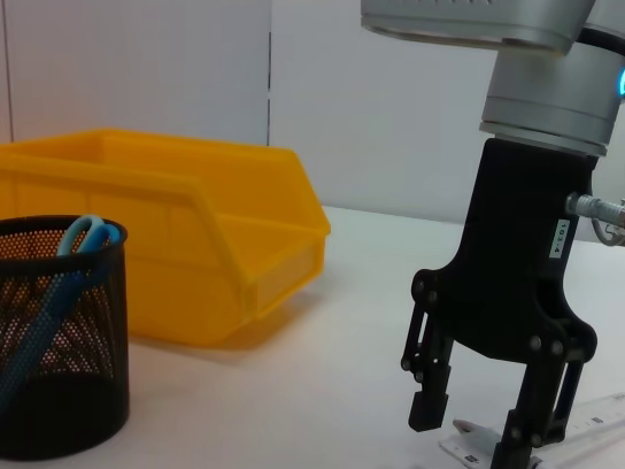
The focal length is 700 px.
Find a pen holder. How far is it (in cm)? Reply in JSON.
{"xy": [52, 352], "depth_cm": 34.1}
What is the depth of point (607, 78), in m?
0.267
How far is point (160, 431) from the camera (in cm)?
37.8
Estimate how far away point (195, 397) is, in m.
0.413
